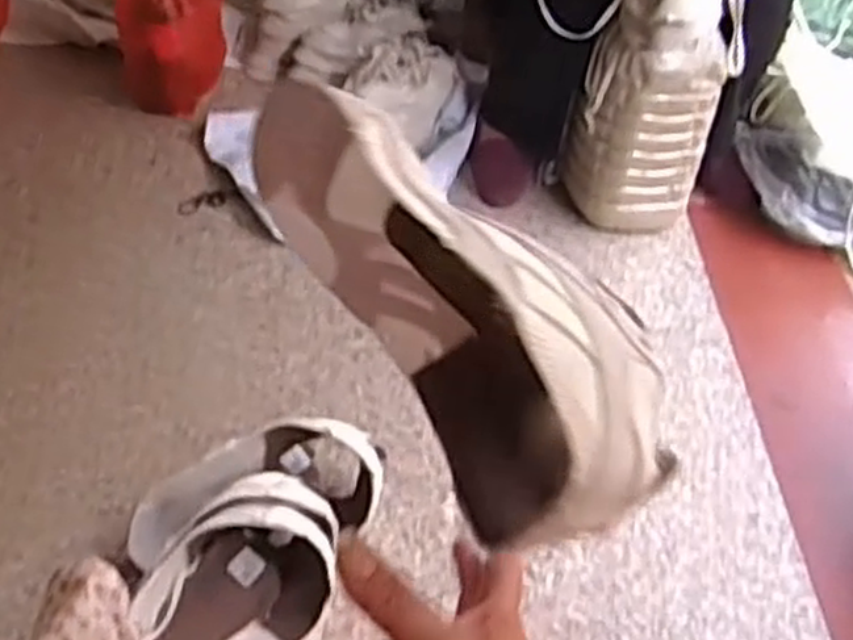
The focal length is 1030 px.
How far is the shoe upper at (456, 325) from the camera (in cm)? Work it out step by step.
Opposite edges: (287, 78), (584, 536)
Real span ≈ 24.1 cm
Apparent span = √((584 - 287)² + (536 - 78)²) = 546 px
Distance from the camera = focal length × real span / apparent span = 1030 × 24.1 / 546 = 45.5 cm
